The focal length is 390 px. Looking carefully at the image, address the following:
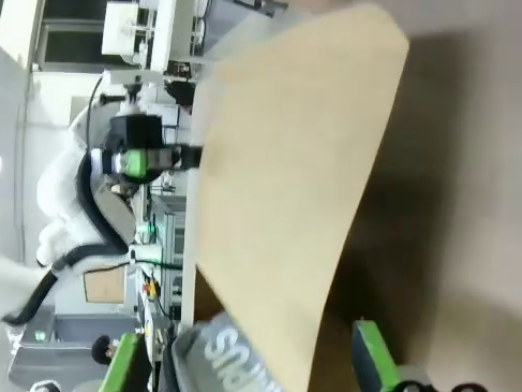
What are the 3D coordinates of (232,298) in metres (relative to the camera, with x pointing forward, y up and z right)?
(0.282, -0.076, -0.021)

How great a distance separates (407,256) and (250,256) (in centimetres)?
10.6

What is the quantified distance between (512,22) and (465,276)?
14.0cm

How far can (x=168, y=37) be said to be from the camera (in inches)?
56.80

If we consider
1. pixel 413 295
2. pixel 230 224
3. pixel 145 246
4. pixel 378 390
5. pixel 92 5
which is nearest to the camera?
pixel 378 390

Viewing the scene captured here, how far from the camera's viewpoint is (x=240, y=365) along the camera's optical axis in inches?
12.08

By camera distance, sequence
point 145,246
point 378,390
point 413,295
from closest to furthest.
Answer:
point 378,390 → point 413,295 → point 145,246

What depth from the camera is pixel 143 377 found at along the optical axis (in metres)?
0.12

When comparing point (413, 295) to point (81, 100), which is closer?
point (413, 295)

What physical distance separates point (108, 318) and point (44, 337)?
1132 millimetres

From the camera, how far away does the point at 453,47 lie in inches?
7.98

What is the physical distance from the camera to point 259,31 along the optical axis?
272.3 cm

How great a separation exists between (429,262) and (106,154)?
376mm

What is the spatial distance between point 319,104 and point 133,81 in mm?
334

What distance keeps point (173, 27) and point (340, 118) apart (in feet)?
4.70

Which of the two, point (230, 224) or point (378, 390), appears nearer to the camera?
point (378, 390)

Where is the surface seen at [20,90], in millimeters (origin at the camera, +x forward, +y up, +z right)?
(4526, 1524, -3280)

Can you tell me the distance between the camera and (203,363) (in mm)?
318

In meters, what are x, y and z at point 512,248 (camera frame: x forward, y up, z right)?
(0.163, -0.023, 0.125)

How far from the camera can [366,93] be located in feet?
0.59

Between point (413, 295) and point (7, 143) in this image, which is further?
point (7, 143)

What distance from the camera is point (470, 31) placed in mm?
189

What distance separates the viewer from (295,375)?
0.18 meters
